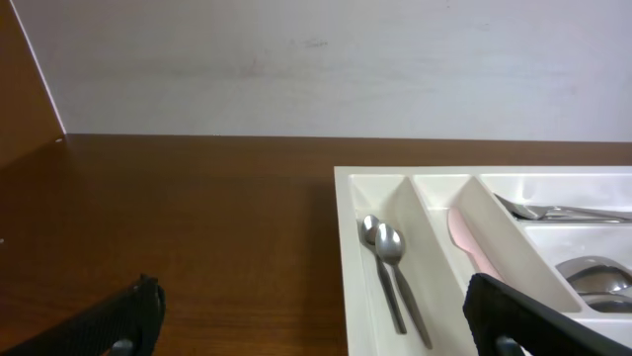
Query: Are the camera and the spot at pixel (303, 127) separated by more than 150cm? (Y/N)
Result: N
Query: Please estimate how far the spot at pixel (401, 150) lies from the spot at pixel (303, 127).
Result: about 18.8cm
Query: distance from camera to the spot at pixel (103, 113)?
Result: about 62.9cm
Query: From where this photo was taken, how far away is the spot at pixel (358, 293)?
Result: about 24.6cm
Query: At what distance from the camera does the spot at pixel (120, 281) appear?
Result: about 31.7cm
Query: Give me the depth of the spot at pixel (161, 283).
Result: about 31.5cm
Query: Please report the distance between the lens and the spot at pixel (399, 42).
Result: about 53.4cm
